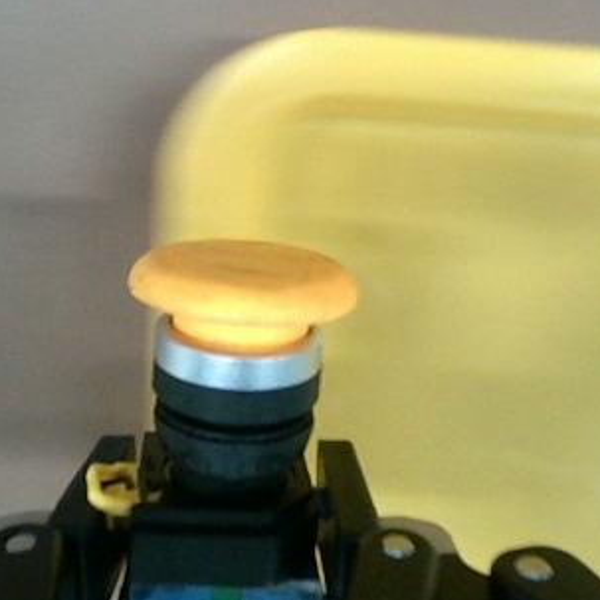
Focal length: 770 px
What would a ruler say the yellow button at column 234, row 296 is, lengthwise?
Approximately 3.7 cm.

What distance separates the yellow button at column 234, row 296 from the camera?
Approximately 12.3 cm.

